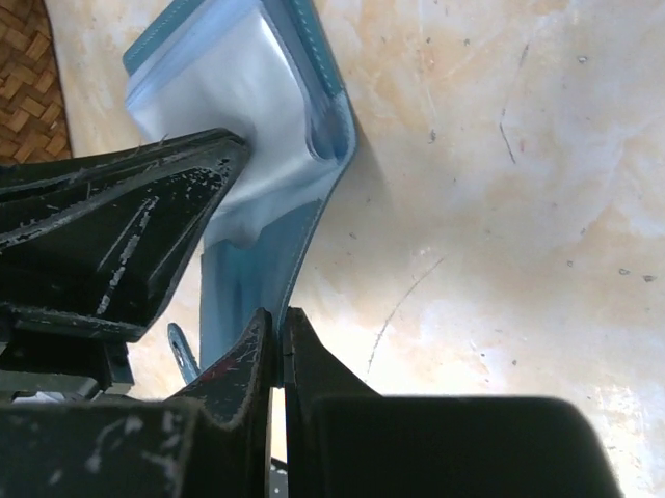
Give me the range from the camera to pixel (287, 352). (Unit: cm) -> ~10.4 cm
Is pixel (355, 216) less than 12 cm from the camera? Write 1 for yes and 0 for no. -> 0
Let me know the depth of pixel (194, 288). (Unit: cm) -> ~26.1 cm
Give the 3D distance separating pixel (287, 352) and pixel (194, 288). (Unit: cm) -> ~17.2 cm
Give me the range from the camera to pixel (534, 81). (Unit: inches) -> ~4.7 in
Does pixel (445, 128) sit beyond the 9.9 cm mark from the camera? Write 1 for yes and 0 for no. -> 1
